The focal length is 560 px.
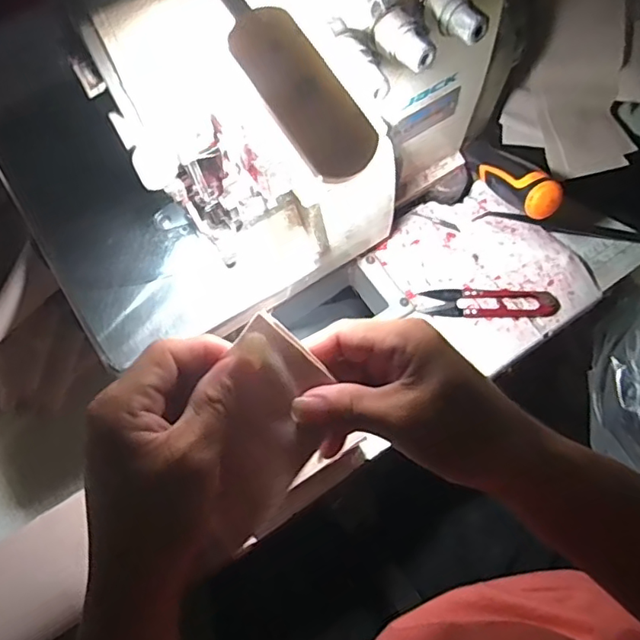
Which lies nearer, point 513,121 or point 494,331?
point 494,331

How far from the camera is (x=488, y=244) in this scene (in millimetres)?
456

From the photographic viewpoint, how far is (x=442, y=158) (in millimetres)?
467

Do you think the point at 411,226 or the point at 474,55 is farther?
the point at 411,226

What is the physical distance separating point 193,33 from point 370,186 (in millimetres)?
159

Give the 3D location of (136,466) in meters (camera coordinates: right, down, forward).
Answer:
(-0.070, 0.056, 0.216)

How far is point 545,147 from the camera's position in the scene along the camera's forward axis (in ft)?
1.555

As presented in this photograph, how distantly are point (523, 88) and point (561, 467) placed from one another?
1.167 ft

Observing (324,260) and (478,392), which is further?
(324,260)

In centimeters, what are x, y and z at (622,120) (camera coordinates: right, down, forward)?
(26.9, -17.8, 50.2)

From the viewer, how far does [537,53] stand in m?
0.481

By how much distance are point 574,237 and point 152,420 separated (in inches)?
15.16

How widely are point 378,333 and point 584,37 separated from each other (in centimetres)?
37.3

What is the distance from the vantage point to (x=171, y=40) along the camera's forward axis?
9.82 inches

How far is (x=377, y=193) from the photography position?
15.32 inches

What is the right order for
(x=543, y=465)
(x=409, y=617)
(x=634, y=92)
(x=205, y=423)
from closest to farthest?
(x=205, y=423), (x=543, y=465), (x=409, y=617), (x=634, y=92)

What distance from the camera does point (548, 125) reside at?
0.474 m

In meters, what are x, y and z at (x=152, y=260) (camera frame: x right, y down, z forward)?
(-0.102, -0.036, 0.341)

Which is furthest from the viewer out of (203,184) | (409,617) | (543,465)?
(409,617)

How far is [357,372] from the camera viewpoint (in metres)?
0.271

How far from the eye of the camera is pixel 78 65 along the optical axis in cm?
23.7

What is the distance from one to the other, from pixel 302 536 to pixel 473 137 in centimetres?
38.5

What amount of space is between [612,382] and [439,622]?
0.757 ft
